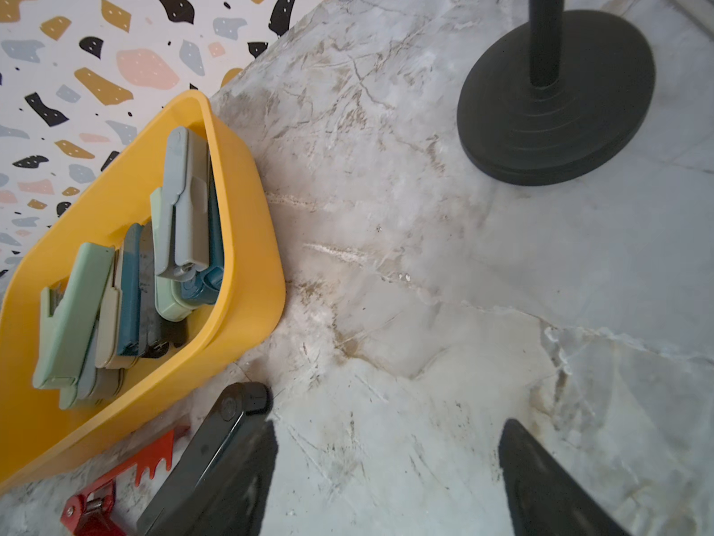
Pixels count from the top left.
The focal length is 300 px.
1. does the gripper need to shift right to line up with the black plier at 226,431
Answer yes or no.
no
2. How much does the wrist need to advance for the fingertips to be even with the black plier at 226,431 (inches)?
3.1 inches
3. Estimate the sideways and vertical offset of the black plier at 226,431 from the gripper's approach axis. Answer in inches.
4.6 inches to the left, 4.2 inches down
